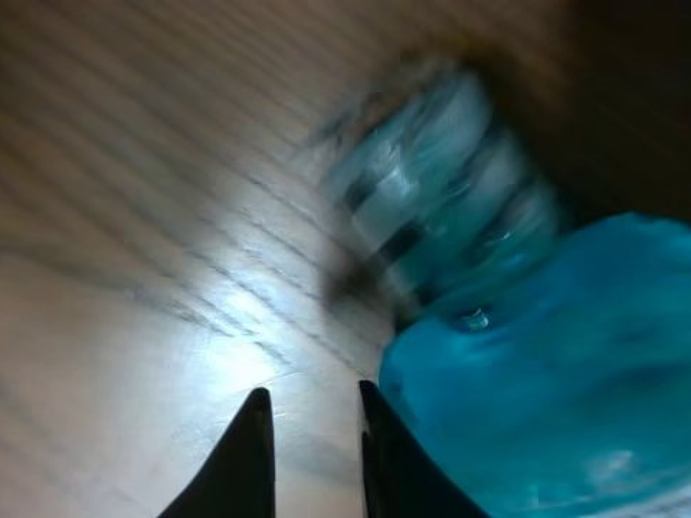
- the spot at pixel (100,419) distance from viewpoint: 13.3cm
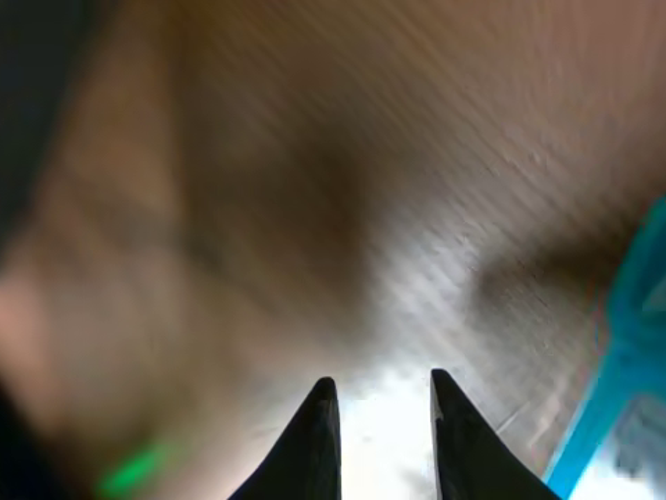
- the spot at pixel (11,288) distance from viewpoint: 23.8cm
